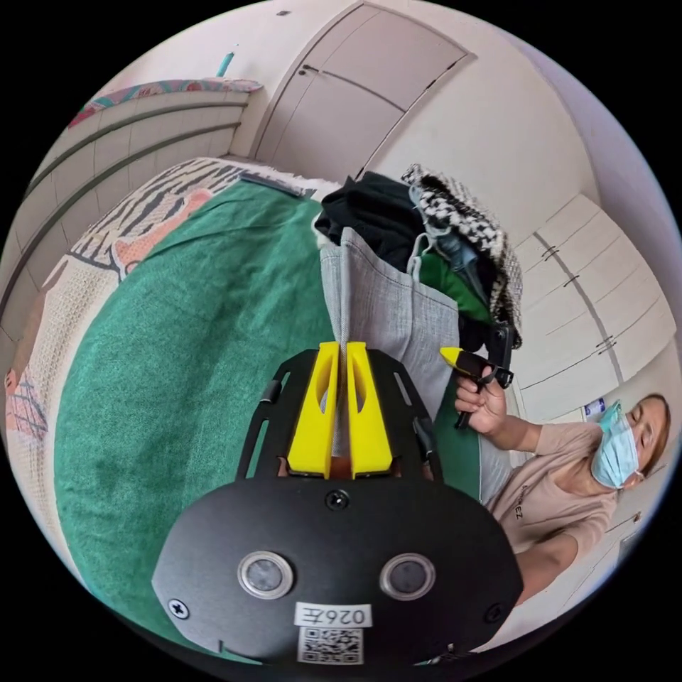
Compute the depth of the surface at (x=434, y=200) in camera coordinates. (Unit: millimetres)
About 292 millimetres from the camera.
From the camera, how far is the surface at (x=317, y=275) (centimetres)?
42.0 centimetres from the camera.
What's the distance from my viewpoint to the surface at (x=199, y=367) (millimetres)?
I'd estimate 233 millimetres.
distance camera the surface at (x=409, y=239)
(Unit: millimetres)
Looks like 348 millimetres.
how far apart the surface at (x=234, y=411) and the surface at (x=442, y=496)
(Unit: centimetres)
It's about 26.3 centimetres.
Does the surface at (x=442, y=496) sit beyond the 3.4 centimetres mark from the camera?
Yep.
